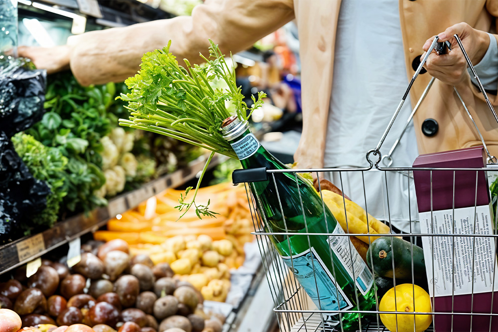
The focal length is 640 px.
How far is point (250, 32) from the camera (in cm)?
115.5
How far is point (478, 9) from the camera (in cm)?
101.3
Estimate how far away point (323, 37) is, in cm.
109.3
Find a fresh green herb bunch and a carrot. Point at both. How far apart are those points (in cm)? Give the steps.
Fresh green herb bunch: pixel (186, 104), depth ≈ 86.3 cm
Carrot: pixel (116, 235), depth ≈ 167.8 cm
Difference across the image ≈ 37.3 cm
Depth difference = 167.8 − 86.3 = 81.5 cm
Distance = √(difference across the image² + depth difference²) = √(37.3² + 81.5²) = 89.6 cm
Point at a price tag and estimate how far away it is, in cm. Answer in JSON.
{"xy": [74, 252], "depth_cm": 134.1}
